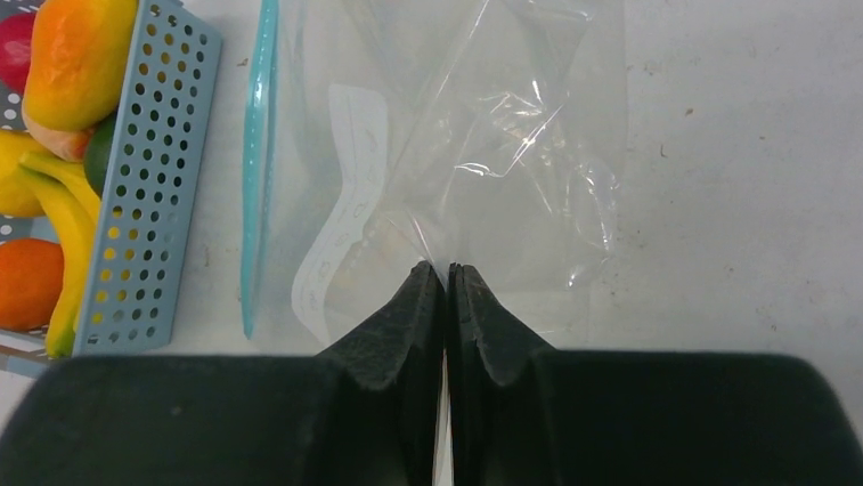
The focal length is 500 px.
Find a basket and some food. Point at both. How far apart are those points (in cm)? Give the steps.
Basket: pixel (127, 309), depth ≈ 35.6 cm
Food: pixel (19, 269), depth ≈ 38.0 cm
Difference across the image ≈ 10.3 cm
Depth difference = 38.0 − 35.6 = 2.4 cm
Straight-line distance = √(difference across the image² + depth difference²) = √(10.3² + 2.4²) = 10.6 cm
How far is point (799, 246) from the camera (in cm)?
27.1
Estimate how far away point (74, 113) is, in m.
0.346
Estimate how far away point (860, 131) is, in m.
0.269
